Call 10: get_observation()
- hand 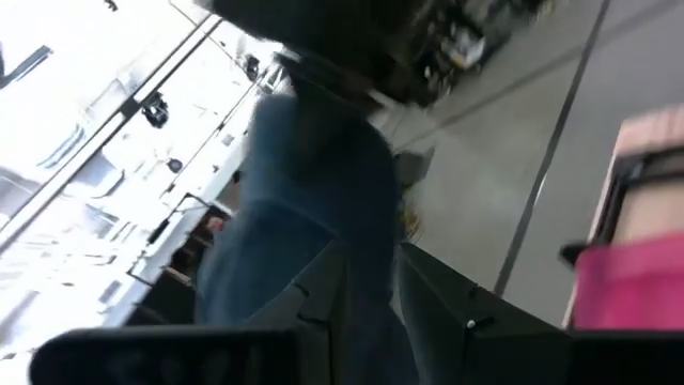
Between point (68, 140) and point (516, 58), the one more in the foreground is point (68, 140).
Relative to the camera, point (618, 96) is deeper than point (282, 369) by 2.01 m.
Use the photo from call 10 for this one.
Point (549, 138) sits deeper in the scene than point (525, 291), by 0.58 m.
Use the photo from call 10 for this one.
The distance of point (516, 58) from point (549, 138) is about 1.66 m.
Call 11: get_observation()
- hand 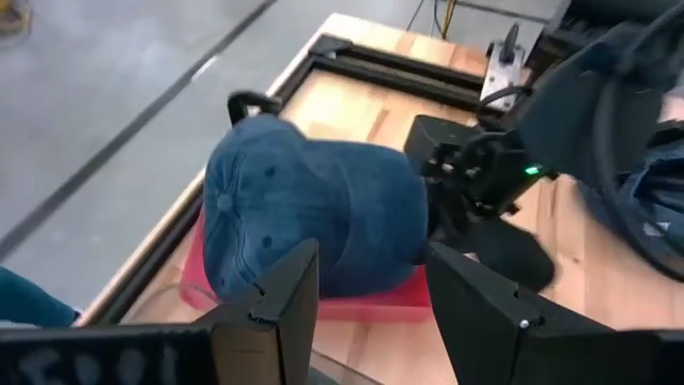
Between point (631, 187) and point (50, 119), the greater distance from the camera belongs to point (50, 119).
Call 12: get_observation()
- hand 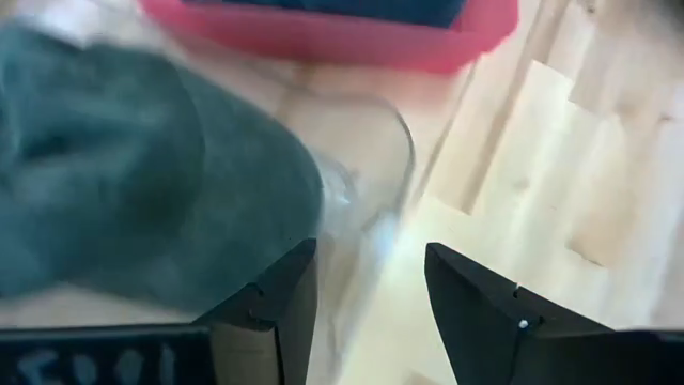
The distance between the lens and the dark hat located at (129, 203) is 0.16 m.
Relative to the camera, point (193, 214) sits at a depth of 0.19 m.
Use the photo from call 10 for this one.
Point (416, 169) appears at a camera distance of 4.08 m.
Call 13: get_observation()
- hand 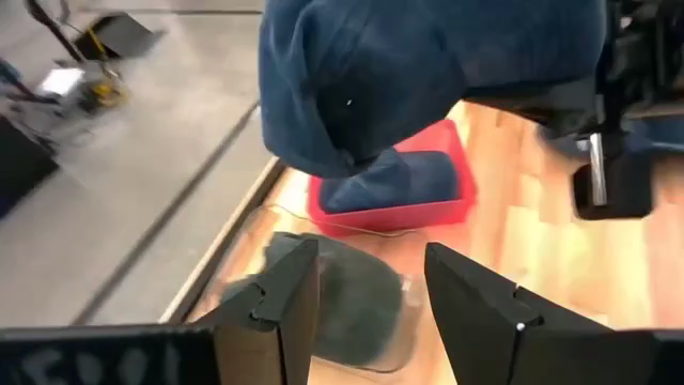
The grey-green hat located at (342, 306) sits 0.42 m from the camera.
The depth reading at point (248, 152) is 2.07 m.
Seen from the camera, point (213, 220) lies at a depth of 1.78 m.
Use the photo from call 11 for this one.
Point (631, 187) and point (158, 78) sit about 2.15 m from each other.
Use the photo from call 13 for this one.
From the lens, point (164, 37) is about 3.40 m away.
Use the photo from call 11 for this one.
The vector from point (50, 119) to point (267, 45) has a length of 1.21 m.
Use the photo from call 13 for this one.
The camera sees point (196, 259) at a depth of 1.64 m.
